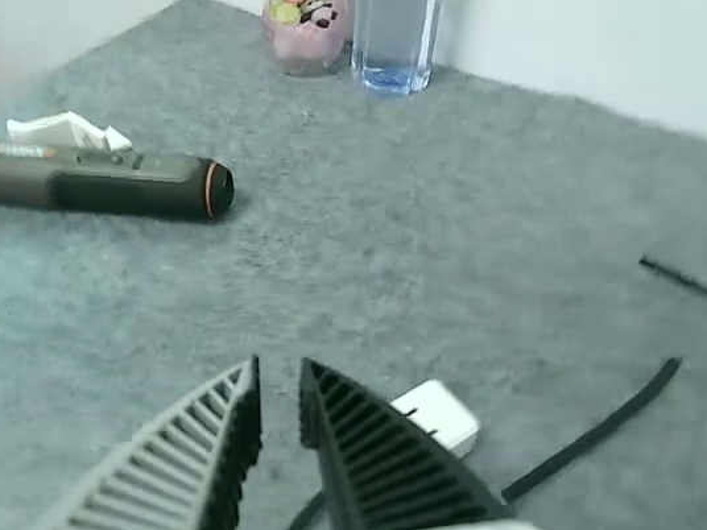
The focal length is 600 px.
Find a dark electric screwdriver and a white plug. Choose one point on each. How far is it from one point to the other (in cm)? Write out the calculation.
Dark electric screwdriver: at (19, 174), depth ≈ 33.2 cm
White plug: at (429, 404), depth ≈ 24.5 cm
Difference across the image ≈ 23.5 cm
Depth difference = 33.2 − 24.5 = 8.7 cm
Distance = √(difference across the image² + depth difference²) = √(23.5² + 8.7²) = 25.1 cm
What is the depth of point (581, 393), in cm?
25.5
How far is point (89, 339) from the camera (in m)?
0.271
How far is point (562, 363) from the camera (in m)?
0.264
